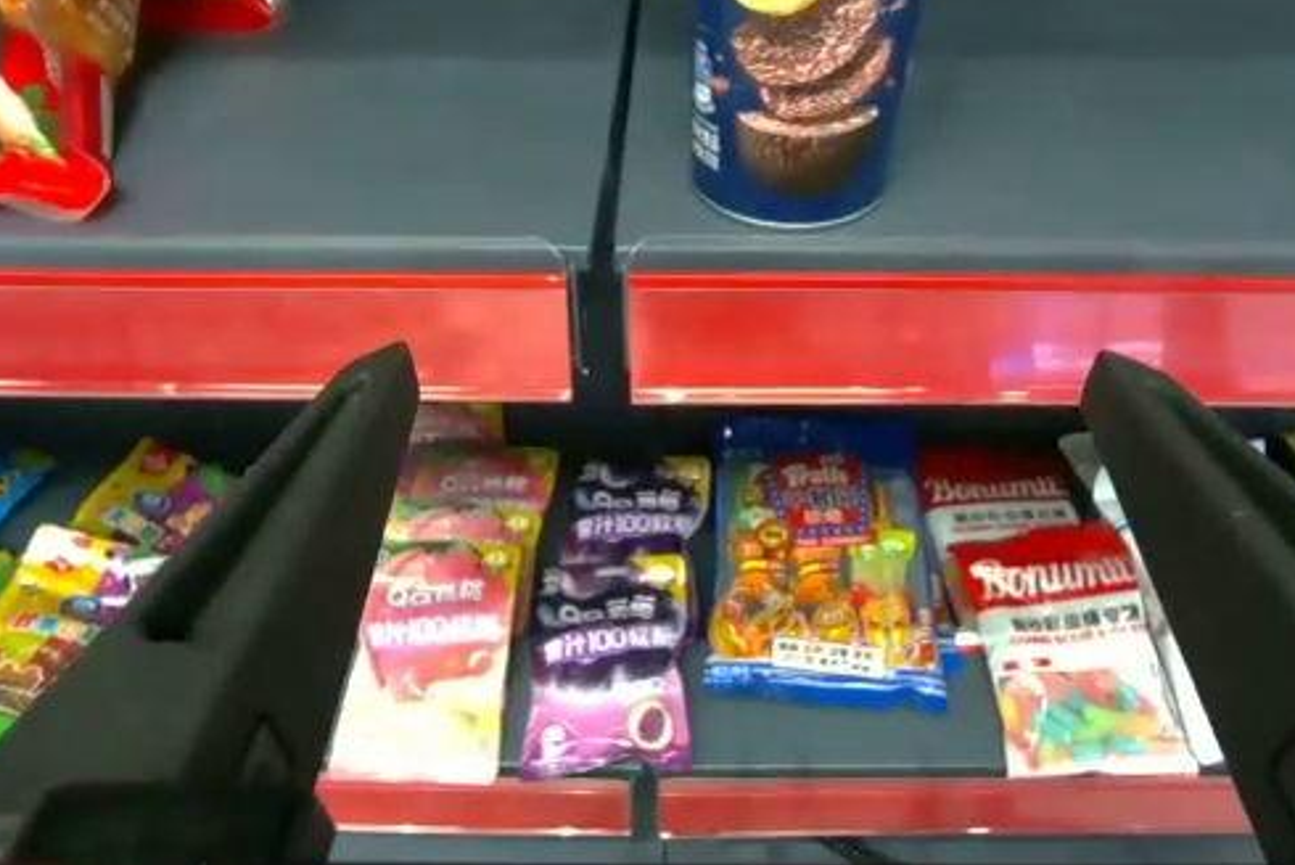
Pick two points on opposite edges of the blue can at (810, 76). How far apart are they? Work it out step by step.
Real size ≈ 6.0 cm
Edge pixels: (693, 76), (905, 76)
Apparent size = 905 − 693 = 212 px
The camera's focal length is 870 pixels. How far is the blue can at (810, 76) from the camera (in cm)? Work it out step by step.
Depth = focal length × real size ÷ apparent size = 870 × 6.0 ÷ 212 = 24.6 cm
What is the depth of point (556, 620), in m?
0.62
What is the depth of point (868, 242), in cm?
26.1
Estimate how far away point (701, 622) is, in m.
0.62
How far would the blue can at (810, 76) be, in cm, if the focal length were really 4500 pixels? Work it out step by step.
Depth = focal length × real size ÷ apparent size = 4500 × 6.0 ÷ 212 = 127.4 cm
